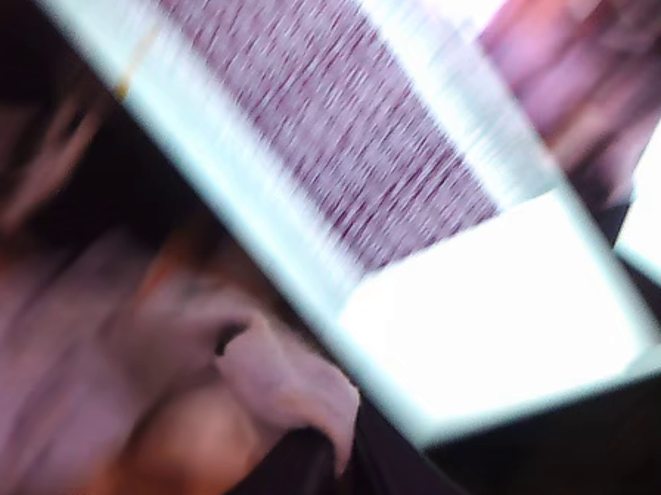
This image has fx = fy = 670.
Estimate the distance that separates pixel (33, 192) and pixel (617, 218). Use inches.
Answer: ~12.3 in
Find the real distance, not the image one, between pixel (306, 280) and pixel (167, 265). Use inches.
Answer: ~5.4 in
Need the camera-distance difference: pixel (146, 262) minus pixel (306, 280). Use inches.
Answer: ~3.3 in
